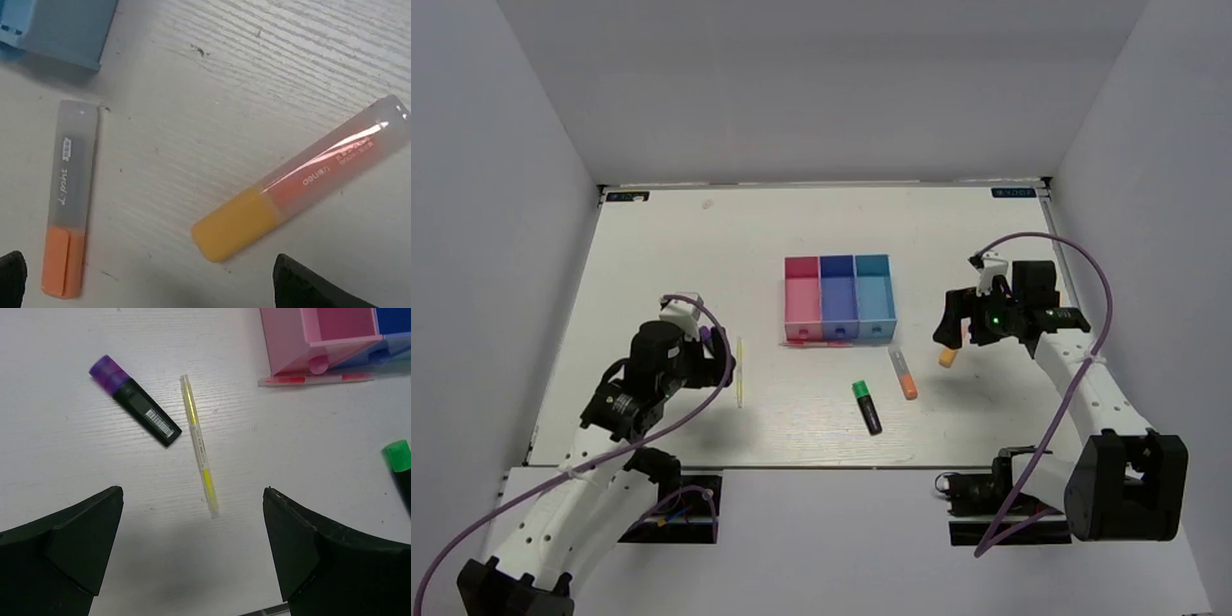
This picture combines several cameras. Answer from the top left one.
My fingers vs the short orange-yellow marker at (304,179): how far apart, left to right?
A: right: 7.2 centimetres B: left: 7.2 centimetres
A
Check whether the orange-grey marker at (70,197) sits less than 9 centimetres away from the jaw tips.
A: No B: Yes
A
